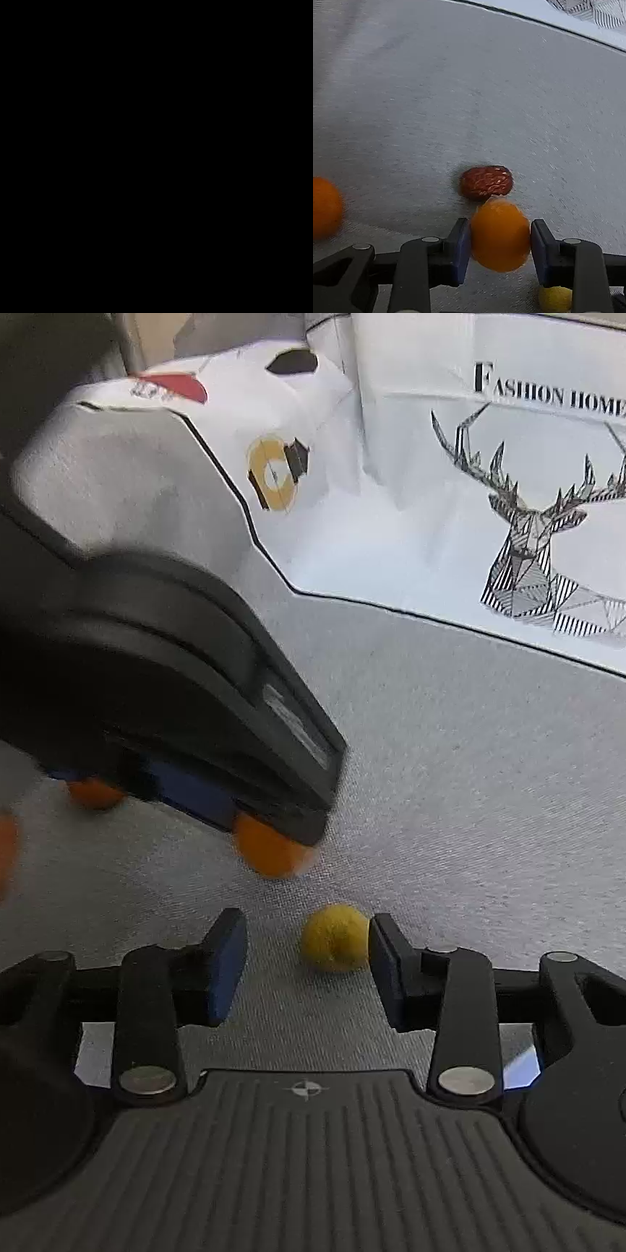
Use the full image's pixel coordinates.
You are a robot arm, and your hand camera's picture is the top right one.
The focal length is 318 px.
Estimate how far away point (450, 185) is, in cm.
20.3
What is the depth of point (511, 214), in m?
0.15
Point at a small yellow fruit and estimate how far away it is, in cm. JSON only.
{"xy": [554, 298], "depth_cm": 17.0}
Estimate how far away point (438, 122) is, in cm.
21.8
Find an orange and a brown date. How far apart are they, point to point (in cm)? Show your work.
Orange: pixel (499, 235), depth: about 14.1 cm
Brown date: pixel (486, 182), depth: about 19.3 cm
Offset across the image: about 2.1 cm
Depth offset = 19.3 - 14.1 = 5.2 cm
Total distance = sqrt(offset across the image^2 + depth offset^2) = sqrt(2.1^2 + 5.2^2) = 5.6 cm
